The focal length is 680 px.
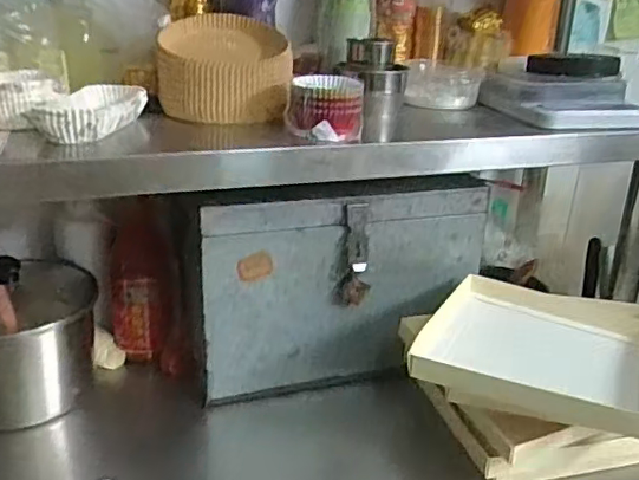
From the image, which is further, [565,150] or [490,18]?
[490,18]

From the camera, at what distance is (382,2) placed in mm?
886

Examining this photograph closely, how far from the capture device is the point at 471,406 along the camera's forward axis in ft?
2.189

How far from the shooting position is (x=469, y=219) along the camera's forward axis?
81.5cm

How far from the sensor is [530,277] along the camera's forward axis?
1037 millimetres

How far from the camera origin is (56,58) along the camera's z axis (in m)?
0.739

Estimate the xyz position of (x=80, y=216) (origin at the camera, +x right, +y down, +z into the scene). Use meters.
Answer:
(-0.298, -0.029, 0.844)

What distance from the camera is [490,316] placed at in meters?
0.780

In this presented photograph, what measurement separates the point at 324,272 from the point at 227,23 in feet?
1.055

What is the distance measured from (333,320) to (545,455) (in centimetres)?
27.6

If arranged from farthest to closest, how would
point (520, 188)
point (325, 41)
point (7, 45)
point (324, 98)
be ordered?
point (520, 188) → point (325, 41) → point (7, 45) → point (324, 98)

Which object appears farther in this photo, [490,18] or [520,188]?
[520,188]

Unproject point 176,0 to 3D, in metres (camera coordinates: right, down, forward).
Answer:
(-0.172, -0.289, 0.815)

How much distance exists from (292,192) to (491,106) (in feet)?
1.063

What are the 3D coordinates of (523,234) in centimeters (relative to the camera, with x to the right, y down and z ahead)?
(32.2, -0.8, 106.4)

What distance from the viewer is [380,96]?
824 millimetres

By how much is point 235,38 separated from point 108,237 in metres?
0.285

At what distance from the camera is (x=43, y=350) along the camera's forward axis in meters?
0.751

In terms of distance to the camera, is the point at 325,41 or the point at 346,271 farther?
the point at 325,41

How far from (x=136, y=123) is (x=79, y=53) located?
5.41 inches

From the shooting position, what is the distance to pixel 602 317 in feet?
2.594

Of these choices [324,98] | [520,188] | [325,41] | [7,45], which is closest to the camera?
[324,98]

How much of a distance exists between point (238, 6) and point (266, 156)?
0.832 feet
